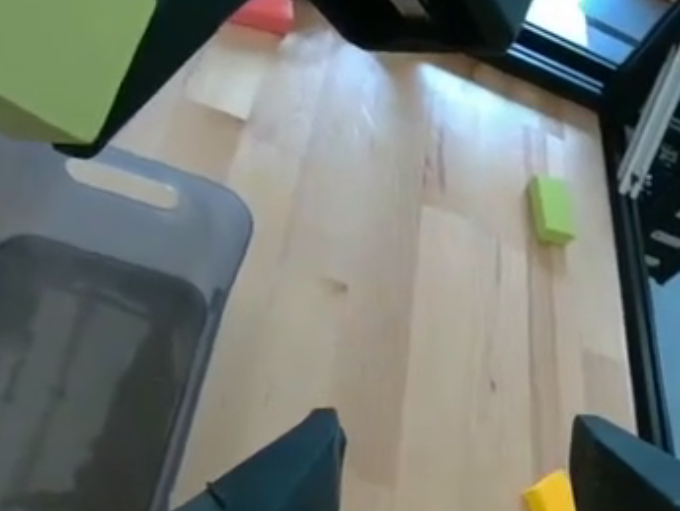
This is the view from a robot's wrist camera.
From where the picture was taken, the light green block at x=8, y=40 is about 97 millimetres away.
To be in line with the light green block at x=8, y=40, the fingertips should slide 69 millimetres left.
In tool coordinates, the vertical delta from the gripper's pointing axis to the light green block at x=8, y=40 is 64 millimetres up.
